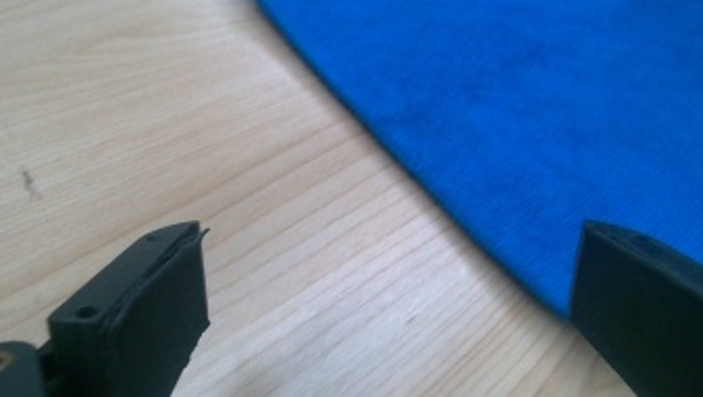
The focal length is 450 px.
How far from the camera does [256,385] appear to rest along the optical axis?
0.129 metres

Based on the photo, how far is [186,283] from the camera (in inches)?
3.32

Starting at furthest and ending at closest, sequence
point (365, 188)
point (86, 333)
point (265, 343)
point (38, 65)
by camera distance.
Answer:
point (38, 65) > point (365, 188) > point (265, 343) > point (86, 333)

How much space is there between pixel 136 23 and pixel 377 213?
155 millimetres

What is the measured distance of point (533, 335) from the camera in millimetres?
146

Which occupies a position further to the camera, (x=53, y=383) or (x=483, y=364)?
(x=483, y=364)

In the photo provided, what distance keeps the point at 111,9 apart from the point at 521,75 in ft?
0.668

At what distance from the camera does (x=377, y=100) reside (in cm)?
19.9

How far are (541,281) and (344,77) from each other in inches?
4.68

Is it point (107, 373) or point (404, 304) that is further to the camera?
point (404, 304)

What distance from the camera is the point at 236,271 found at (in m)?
0.150

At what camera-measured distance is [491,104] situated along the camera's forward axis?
0.669ft

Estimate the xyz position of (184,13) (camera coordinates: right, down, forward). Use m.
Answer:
(-0.084, -0.093, 0.228)

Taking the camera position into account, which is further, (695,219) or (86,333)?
(695,219)

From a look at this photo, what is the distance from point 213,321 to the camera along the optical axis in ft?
0.456

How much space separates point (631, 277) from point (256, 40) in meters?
0.192

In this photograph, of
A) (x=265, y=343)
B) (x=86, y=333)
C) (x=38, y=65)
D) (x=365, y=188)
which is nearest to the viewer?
(x=86, y=333)

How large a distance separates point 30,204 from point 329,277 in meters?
0.110

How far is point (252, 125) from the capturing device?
0.188 m

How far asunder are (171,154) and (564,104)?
172 millimetres

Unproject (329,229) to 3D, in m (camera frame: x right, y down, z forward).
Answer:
(-0.008, 0.011, 0.162)

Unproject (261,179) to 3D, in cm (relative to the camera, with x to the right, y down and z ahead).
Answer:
(-3.5, -0.7, 17.2)

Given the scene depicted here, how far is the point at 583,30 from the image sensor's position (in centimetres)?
24.4
